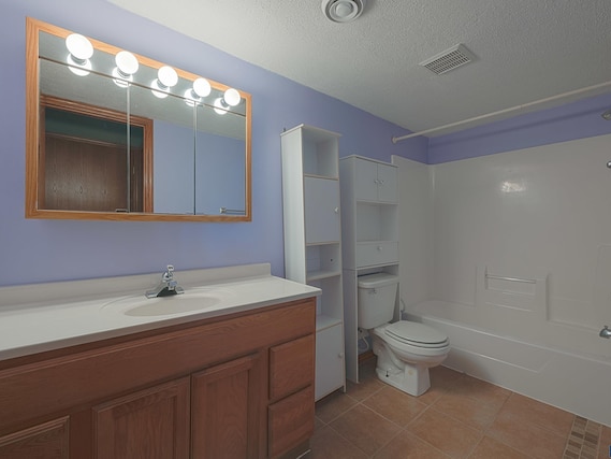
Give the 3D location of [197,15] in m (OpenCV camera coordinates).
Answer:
(-0.54, -1.07, 1.35)

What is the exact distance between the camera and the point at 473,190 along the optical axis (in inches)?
112

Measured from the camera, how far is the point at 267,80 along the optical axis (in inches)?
71.8

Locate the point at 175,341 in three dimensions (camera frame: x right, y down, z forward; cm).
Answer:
(-46, 40, 96)

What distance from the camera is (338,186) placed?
6.35ft

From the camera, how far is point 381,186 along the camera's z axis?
2.28 meters

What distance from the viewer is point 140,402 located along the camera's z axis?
2.96 ft

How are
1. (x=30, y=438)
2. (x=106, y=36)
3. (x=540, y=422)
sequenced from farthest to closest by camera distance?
(x=540, y=422) > (x=106, y=36) > (x=30, y=438)

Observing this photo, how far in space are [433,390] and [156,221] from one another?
217 cm

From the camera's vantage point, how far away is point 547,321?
2.36 meters

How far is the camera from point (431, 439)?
5.03ft

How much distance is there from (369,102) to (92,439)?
2573 millimetres

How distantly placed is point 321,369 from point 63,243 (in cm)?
157

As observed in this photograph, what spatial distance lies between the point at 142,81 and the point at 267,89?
0.76 meters

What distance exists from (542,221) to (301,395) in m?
2.56

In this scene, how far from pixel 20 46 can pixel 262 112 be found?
1114 mm

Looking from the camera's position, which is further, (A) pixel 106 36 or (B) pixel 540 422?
(B) pixel 540 422

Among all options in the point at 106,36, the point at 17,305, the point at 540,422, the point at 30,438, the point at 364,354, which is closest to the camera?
the point at 30,438

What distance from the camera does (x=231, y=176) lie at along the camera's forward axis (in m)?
1.63

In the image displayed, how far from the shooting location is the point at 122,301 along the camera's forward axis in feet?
3.90

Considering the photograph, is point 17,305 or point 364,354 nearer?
point 17,305

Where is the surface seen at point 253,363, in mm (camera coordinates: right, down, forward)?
(-222, 575, 1162)

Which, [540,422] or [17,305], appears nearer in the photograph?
[17,305]
